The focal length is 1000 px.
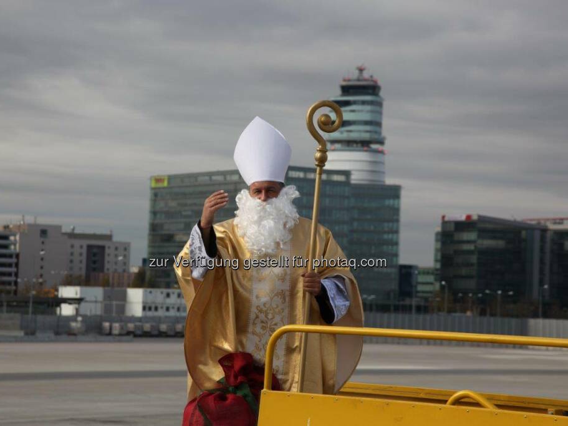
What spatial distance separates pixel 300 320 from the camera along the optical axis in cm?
540

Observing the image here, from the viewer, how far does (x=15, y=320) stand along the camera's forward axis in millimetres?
50425

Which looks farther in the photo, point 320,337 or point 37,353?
point 37,353

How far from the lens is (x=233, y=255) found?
214 inches

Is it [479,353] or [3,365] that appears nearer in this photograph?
[3,365]

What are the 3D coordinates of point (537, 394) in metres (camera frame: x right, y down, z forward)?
(5.30, 3.79, 20.92)

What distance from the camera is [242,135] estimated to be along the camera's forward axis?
18.6 feet

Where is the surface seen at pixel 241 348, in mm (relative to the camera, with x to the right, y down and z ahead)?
(-227, 723, 5334)

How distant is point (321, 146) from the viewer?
5561 mm

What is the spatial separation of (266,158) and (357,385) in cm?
166

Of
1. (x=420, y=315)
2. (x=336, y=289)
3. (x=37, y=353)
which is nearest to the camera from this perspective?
(x=336, y=289)

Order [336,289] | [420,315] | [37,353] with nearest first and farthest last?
[336,289]
[37,353]
[420,315]

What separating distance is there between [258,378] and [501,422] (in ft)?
4.65

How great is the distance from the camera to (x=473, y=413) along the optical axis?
4286 mm

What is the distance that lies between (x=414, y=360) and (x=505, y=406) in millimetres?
31683

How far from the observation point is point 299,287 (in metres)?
5.44

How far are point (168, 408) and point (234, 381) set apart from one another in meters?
10.8

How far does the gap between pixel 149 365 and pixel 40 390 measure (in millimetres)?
10395

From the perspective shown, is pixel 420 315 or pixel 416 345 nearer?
pixel 416 345

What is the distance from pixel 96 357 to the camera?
31.9 m

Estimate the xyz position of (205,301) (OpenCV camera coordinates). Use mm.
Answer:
(-419, 472, 5320)

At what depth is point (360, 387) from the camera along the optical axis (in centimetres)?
621

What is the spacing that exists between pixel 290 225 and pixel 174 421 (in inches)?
341
